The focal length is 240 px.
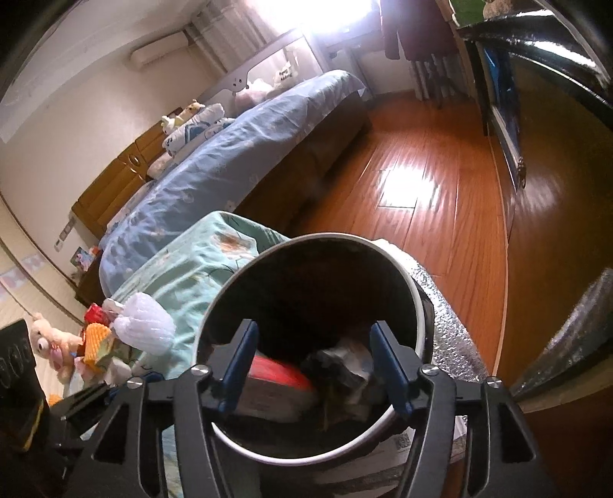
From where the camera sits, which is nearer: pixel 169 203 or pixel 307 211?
pixel 169 203

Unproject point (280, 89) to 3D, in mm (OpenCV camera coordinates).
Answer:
(-249, -1431, 1544)

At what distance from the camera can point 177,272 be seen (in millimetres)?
295

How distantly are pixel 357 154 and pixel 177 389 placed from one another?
1478 mm

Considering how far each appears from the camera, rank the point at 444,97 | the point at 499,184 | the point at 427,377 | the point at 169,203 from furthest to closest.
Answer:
the point at 444,97 → the point at 499,184 → the point at 169,203 → the point at 427,377

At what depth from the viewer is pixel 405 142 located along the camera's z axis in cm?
120.0

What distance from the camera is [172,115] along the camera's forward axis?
2111 millimetres

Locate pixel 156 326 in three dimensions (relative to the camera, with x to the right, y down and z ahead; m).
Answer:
(-0.145, 0.058, 0.182)

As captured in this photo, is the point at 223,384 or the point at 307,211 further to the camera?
the point at 307,211

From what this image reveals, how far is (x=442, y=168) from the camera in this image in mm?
925

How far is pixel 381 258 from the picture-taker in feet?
0.61

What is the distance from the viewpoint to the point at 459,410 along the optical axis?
6.3 centimetres

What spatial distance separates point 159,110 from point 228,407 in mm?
3251

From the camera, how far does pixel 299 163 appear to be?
3.315 feet

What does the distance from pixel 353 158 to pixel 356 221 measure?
0.60 meters

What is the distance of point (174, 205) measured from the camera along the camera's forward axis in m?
0.62

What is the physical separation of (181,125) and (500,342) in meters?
2.23
